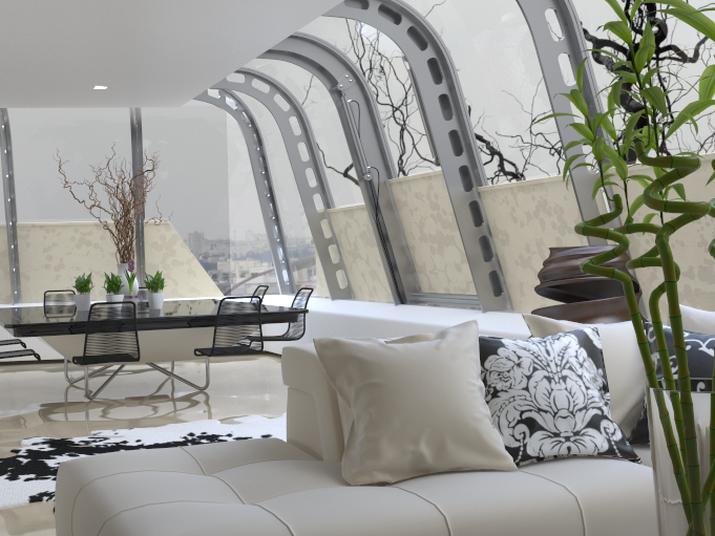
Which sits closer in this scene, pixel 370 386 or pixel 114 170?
pixel 370 386

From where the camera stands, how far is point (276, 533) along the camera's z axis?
252 centimetres

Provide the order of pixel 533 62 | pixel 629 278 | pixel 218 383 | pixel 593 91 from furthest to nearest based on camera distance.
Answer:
pixel 218 383 → pixel 533 62 → pixel 593 91 → pixel 629 278

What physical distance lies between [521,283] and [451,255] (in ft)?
3.14

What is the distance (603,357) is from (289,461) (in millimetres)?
1232

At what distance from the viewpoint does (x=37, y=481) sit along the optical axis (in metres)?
5.09

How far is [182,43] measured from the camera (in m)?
7.16

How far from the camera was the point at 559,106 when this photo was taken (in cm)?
599

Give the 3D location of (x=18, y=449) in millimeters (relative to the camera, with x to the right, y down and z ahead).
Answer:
(-2199, 1177, 5994)

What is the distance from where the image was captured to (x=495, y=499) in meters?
2.81

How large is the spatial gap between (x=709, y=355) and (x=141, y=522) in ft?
6.85

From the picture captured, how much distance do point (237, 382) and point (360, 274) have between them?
6.08 ft

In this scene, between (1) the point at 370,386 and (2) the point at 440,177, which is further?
(2) the point at 440,177

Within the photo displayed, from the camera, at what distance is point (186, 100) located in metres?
9.71

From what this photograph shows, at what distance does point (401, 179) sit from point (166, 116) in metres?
3.98

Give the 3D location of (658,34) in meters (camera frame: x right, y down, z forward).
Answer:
(1.74, -1.36, 5.43)

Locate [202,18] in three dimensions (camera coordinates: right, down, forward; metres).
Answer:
(-1.09, -1.75, 6.43)

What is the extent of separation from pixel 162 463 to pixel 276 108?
283 inches

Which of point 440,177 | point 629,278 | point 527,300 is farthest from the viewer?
point 440,177

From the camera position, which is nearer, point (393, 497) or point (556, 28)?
point (393, 497)

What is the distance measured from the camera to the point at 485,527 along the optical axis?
107 inches

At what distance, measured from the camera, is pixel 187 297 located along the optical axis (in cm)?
1198

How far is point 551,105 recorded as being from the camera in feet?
19.6
